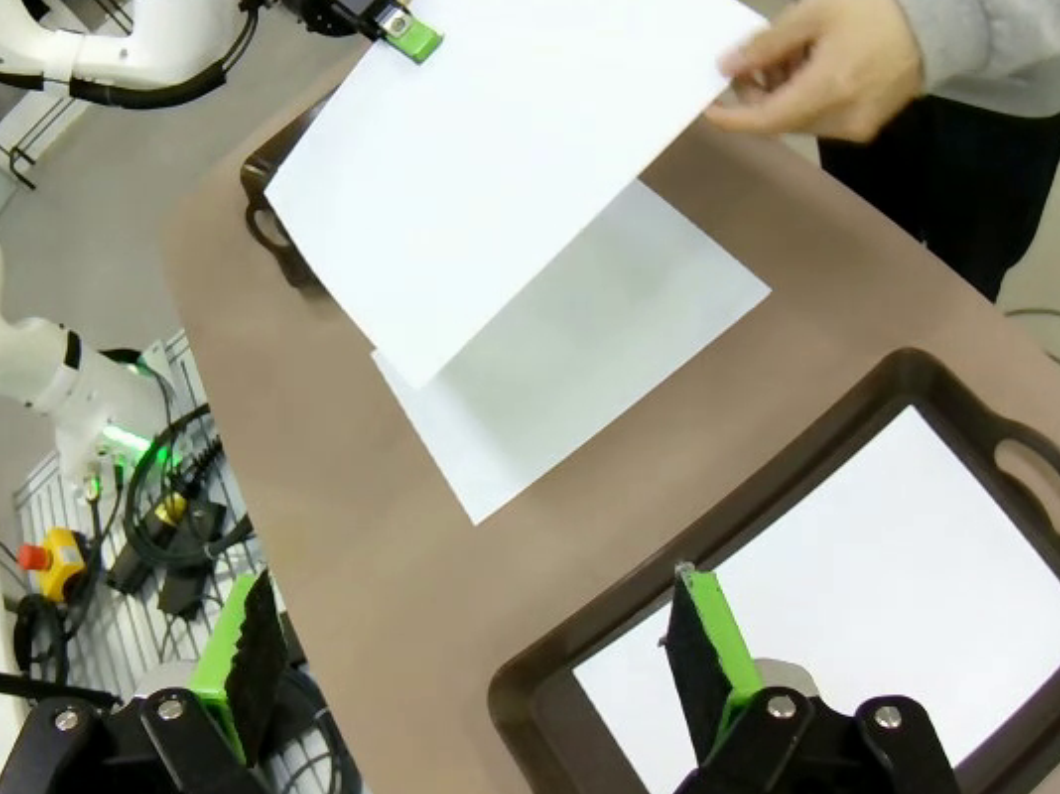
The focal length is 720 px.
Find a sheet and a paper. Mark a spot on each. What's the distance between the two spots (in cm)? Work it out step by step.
Sheet: pixel (642, 290), depth ~ 57.4 cm
Paper: pixel (439, 181), depth ~ 42.6 cm
Difference in the image plane ~ 16.7 cm
Depth difference = 57.4 - 42.6 = 14.8 cm
Straight-line distance = sqrt(difference in the image plane**2 + depth difference**2) = sqrt(16.7**2 + 14.8**2) = 22.3 cm
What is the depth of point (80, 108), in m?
3.706
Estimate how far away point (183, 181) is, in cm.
271.1
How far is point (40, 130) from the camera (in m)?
3.647
